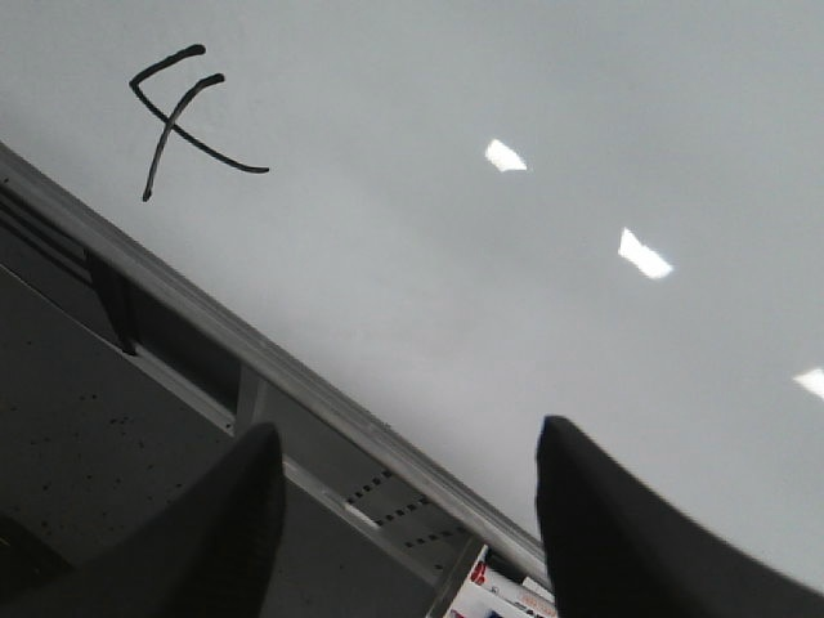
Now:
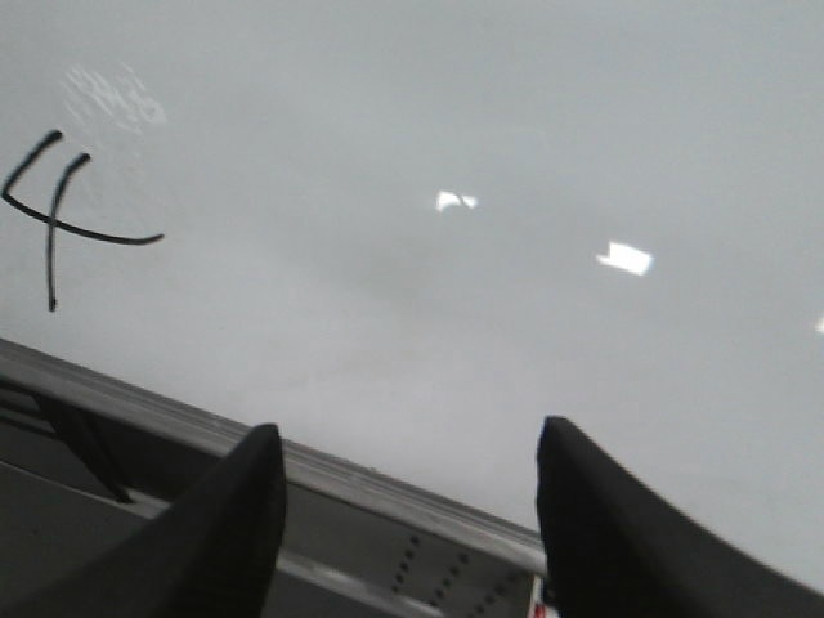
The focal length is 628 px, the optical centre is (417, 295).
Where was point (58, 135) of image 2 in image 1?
[201, 50]
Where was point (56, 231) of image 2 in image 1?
[170, 132]
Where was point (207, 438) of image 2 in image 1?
[254, 355]
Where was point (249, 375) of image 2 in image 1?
[305, 313]
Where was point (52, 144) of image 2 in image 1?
[192, 56]
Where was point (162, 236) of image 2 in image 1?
[268, 169]
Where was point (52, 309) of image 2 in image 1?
[145, 199]
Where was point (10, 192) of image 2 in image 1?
[140, 85]
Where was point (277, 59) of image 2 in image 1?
[424, 50]
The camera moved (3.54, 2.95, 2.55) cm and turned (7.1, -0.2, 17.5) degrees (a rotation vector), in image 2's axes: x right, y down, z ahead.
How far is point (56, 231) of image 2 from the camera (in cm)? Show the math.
Same point in image 1: (170, 132)
Lens distortion: small
With the camera's turn undone = (170, 132) rotated by (-7.1, 0.2, -17.5) degrees = (151, 291)
Disparity in x = 151 - 56 = 95 px
Pixels from centre = 151 - 417 = -266 px
Depth = (focal length * move right - pixels from centre * move ahead) / disparity = (628 * 3.54 - (-266) * 2.55) / 95 = (2223.12 - (-678.3)) / 95 = 2901.42 / 95 = 30.5 cm
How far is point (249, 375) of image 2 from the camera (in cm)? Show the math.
Same point in image 1: (305, 313)
Lens distortion: small
With the camera's turn undone = (305, 313) rotated by (-7.1, 0.2, -17.5) degrees = (328, 424)
Disparity in x = 328 - 249 = 79 px
Pixels from centre = 328 - 417 = -89 px
Depth = (focal length * move right - pixels from centre * move ahead) / disparity = (628 * 3.54 - (-89) * 2.55) / 79 = (2223.12 - (-226.95)) / 79 = 2450.07 / 79 = 31.0 cm
